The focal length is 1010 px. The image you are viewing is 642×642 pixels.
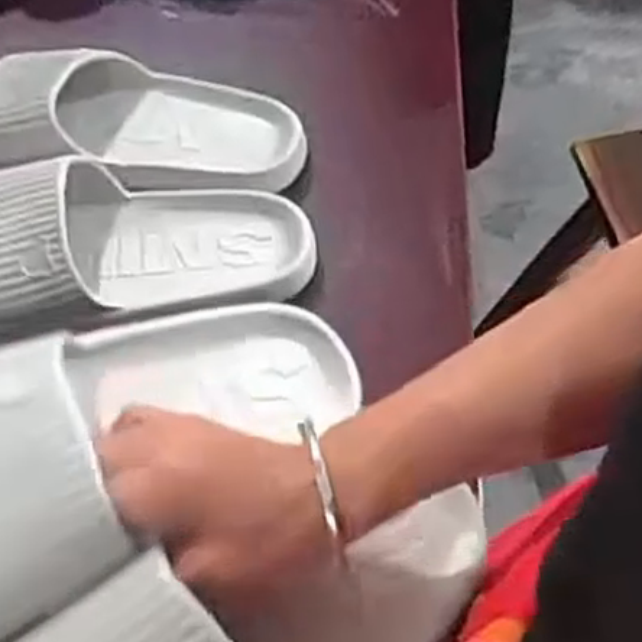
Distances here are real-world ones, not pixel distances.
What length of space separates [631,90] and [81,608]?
1.509 m

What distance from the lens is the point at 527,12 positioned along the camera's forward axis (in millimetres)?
1759

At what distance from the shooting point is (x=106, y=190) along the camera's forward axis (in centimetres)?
66.9

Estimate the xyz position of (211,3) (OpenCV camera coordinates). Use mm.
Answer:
(-87, -254, 784)

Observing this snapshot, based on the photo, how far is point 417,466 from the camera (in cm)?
40.0

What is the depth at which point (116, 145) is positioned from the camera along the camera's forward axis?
0.689 meters

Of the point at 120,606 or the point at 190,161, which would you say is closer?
the point at 120,606

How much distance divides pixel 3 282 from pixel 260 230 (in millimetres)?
163

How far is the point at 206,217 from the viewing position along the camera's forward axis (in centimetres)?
65.8

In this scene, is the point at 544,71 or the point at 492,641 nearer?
the point at 492,641

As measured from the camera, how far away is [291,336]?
0.497 m

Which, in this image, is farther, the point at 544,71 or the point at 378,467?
the point at 544,71

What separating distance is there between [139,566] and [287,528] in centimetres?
5.6

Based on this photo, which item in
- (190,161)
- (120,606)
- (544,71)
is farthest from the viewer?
(544,71)

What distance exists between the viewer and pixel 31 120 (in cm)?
65.9

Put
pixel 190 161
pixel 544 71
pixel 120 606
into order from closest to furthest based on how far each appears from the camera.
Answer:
pixel 120 606, pixel 190 161, pixel 544 71

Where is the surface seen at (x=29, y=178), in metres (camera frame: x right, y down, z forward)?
(-0.188, -0.092, 0.644)

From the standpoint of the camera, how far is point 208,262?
0.642 m

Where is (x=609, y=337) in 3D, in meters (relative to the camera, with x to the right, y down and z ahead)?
(0.113, 0.006, 0.398)

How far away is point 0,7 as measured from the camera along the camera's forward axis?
31.33 inches

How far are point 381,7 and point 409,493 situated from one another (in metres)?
0.531

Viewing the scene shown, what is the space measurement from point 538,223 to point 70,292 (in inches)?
40.95

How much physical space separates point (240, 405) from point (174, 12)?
43.3 centimetres
